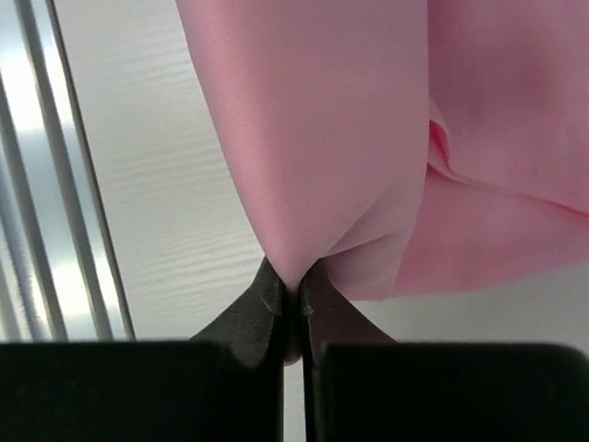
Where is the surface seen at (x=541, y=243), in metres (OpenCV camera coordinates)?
(0.119, 0.011, 0.217)

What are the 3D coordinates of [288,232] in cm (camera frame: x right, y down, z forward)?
(-0.2, 0.3, 13.2)

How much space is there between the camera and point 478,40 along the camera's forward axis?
0.211 m

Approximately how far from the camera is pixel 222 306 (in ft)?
0.845

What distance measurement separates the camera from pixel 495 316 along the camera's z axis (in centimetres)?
23.2

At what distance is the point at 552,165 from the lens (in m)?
0.210

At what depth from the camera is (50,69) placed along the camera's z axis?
253 millimetres

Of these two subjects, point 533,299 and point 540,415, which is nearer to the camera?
point 540,415

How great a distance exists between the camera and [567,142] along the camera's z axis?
207 mm

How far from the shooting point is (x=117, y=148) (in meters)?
0.254

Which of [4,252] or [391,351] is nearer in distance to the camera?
[391,351]

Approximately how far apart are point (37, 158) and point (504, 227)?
257 millimetres

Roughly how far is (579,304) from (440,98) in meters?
0.123

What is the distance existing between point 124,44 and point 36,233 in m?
0.122

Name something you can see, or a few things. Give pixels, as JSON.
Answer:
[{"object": "cloth", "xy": [324, 93]}]

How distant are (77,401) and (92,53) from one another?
259 mm

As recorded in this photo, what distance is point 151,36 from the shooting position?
240mm

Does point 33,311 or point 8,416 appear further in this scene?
point 33,311
